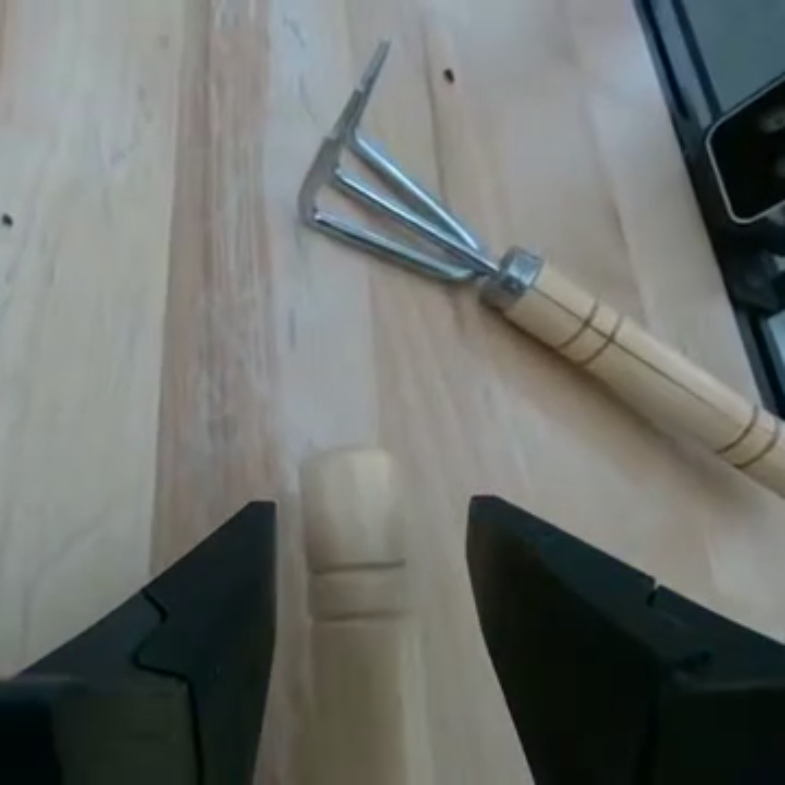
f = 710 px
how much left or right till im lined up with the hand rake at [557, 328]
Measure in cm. Roughly 5.0 cm right.
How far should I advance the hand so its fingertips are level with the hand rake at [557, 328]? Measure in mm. 67 mm more.
